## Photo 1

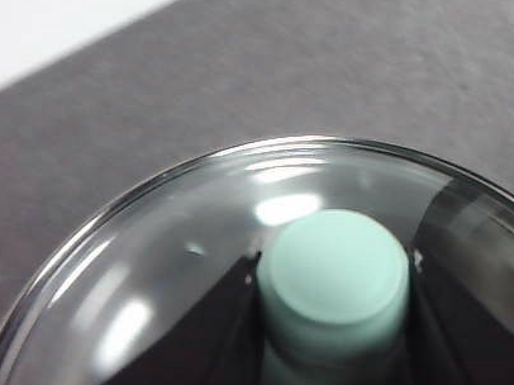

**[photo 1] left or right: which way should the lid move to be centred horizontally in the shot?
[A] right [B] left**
[A]

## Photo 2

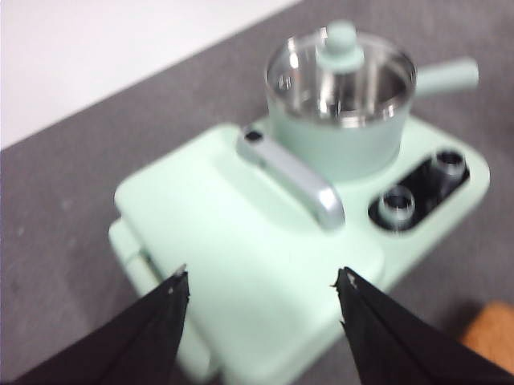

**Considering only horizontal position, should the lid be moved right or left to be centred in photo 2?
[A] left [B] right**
[A]

